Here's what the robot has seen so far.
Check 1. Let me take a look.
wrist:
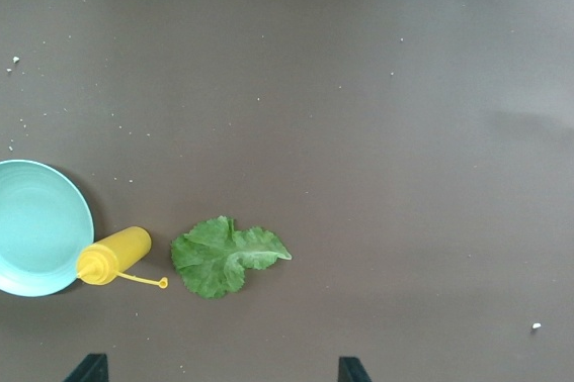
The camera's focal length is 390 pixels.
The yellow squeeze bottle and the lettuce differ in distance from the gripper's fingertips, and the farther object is the lettuce.
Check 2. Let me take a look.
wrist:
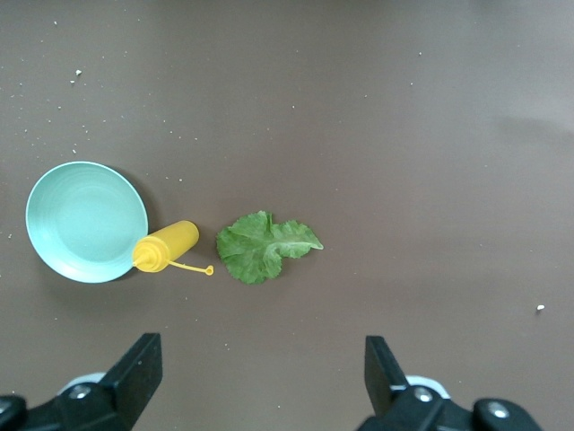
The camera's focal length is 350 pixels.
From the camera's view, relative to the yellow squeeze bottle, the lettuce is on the right.
